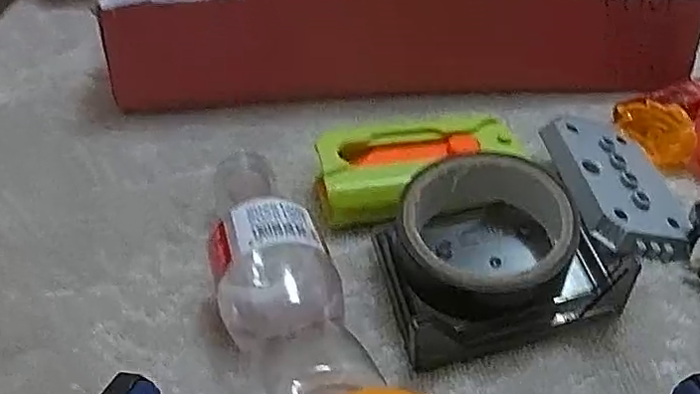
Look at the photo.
With the gripper at the image centre, which of its sides is less likely to bump the tape roll at pixel [486, 230], left or right? left
Panning which way, left or right, would carry the tape roll at pixel [486, 230] out of view before it ever reaches the centre? left
